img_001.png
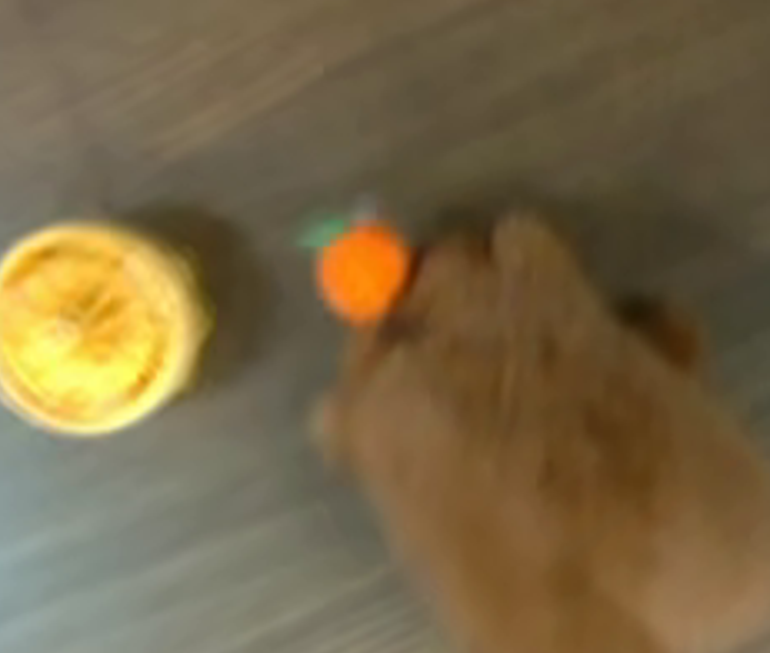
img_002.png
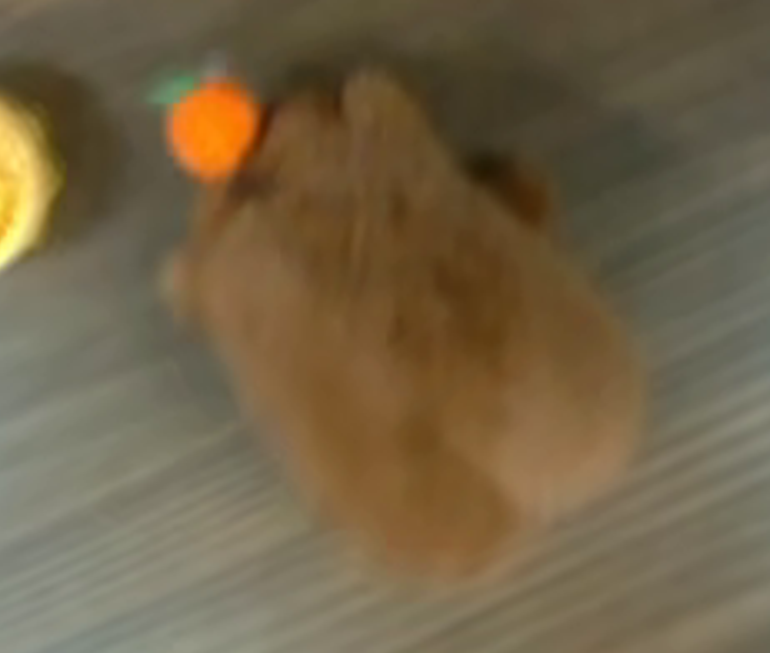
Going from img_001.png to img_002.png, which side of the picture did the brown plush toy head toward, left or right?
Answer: left
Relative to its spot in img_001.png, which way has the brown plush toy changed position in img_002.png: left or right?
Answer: left
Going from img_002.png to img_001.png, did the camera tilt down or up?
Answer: up
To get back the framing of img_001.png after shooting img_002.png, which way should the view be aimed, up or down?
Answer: up
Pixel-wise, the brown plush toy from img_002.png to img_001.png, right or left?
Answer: right
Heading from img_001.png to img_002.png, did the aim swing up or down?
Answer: down
